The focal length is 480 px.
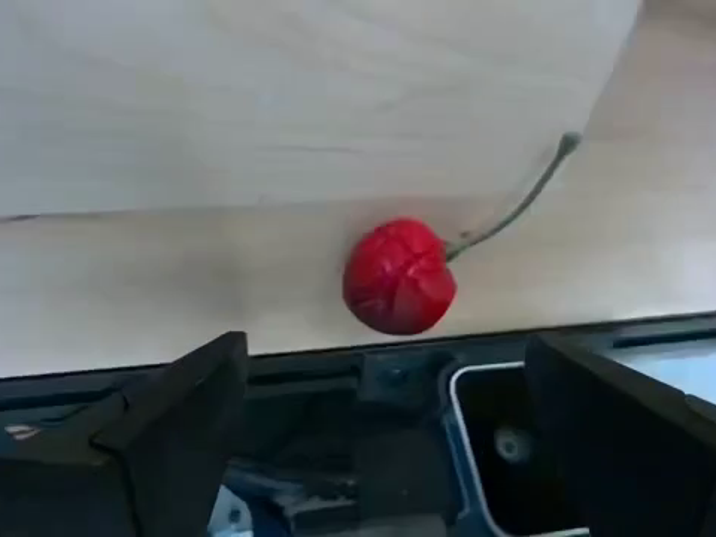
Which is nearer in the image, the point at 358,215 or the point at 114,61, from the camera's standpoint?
the point at 114,61

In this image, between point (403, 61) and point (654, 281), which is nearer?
point (403, 61)

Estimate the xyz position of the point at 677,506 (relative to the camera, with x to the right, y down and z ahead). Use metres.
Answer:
(0.044, 0.033, 0.066)

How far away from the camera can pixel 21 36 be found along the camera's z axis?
6.1 cm

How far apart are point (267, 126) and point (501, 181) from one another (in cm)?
4.5

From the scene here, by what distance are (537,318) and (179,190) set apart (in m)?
0.093

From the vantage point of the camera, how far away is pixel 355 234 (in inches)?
3.79

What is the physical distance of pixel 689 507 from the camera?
0.064m

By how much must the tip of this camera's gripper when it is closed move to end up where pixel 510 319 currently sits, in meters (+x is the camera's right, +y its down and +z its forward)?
(0.030, -0.007, 0.015)

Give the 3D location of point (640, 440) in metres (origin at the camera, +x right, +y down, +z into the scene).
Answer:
(0.043, 0.026, 0.072)

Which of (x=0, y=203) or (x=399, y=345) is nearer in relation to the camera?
(x=0, y=203)

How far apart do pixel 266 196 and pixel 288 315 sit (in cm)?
3.4

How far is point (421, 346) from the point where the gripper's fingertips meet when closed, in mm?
19

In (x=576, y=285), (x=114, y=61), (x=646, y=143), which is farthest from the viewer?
(x=576, y=285)

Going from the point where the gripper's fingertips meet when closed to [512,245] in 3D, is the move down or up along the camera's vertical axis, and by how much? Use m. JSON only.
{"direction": "up", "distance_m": 0.025}

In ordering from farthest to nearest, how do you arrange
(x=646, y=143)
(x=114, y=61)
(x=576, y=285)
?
(x=576, y=285) → (x=646, y=143) → (x=114, y=61)

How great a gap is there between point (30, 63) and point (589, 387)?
99 mm

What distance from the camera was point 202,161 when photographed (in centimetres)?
7.9

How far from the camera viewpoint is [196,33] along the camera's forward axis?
64 mm

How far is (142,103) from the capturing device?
70 mm

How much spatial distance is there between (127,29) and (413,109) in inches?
1.67

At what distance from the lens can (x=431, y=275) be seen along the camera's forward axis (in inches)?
3.70

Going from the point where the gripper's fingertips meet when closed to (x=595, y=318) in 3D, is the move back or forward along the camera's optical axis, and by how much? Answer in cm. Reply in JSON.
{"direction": "forward", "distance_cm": 2.2}

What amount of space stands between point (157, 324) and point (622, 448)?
93 millimetres

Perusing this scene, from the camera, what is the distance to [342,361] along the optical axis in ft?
0.406

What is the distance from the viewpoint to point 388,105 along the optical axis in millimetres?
77

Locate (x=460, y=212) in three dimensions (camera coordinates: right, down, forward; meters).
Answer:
(0.020, -0.011, 0.096)
